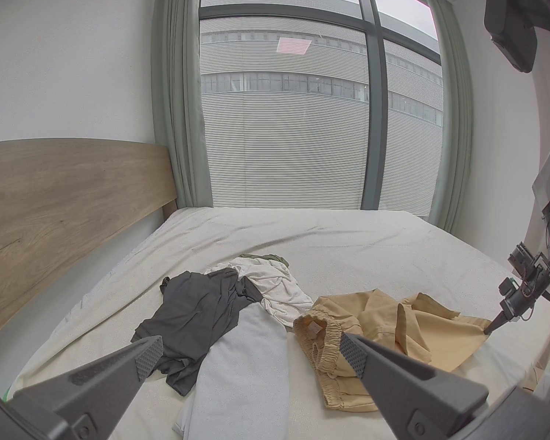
Input: Is the separation between the surface at (209,293) and the camera under 18 cm? Write 1 for yes and 0 for no.
Output: 0
Input: What is the depth value of the surface at (211,339)? Answer in centimetres.
Output: 31.4 cm
Input: Tell me how much more distant the surface at (250,227) is than the surface at (259,321). Answer in centimetres.
Output: 60.4 cm
Input: I'm trying to tell which is farther from the camera, the surface at (184,322) or the surface at (148,242).
Output: The surface at (148,242)
Input: What distance is the surface at (345,400) from the camera at? Answer in centimetres.
Output: 22.8 cm
